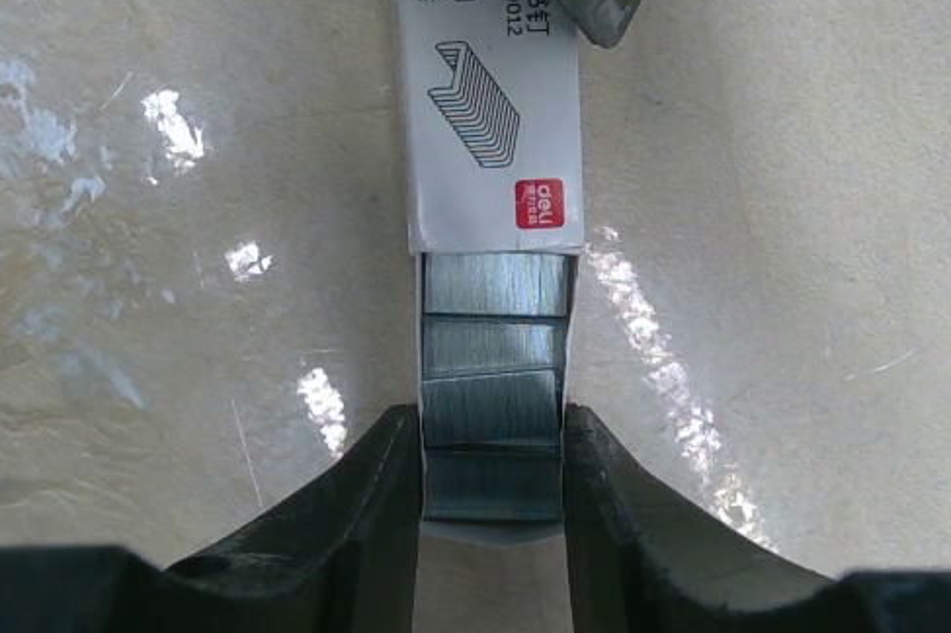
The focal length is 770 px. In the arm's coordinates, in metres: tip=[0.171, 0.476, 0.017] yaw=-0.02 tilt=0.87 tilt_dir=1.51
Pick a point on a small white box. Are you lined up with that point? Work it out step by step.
Small white box: at (491, 49)
Where the gripper would land if lowered straight down: (492, 422)
Error right in the image ≈ -0.001 m
Error up in the image ≈ 0.066 m
Image right, in the arm's axes = (cos(yaw), sin(yaw)) = (cos(-0.02), sin(-0.02)) = (1.000, -0.020)
Image up, in the arm's axes = (-sin(yaw), cos(yaw)) = (0.020, 1.000)
Move = error right × image right + error up × image up = -0.001 × (1.000, -0.020) + 0.066 × (0.020, 1.000) = (0.000, 0.066) m
New position = tip + move = (0.171, 0.476) + (0.000, 0.066) = (0.171, 0.542) m
Distance to move = √(0.000² + 0.066²) = 0.066 m
Lined up (within 0.02 m)? 0.066 ≥ 0.02, so no
